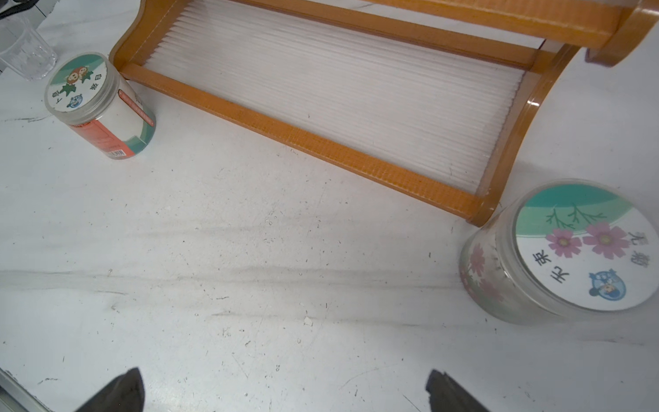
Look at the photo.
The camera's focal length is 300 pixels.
the spot at (548, 266) distance from lens	203 millimetres
the flower-lid jar located at (562, 250) observed depth	207 millimetres
the spot at (265, 272) range from camera	294 millimetres
the orange-labelled jar located at (100, 105) z-depth	292 millimetres
distance the spot at (590, 357) to the flower-lid jar located at (562, 250)	116 millimetres
viewer distance to the spot at (235, 304)	282 millimetres
farther of the spot at (235, 126) and the spot at (590, 357)	the spot at (235, 126)
straight-line distance the orange-labelled jar located at (100, 105) to the spot at (265, 272)	247 millimetres
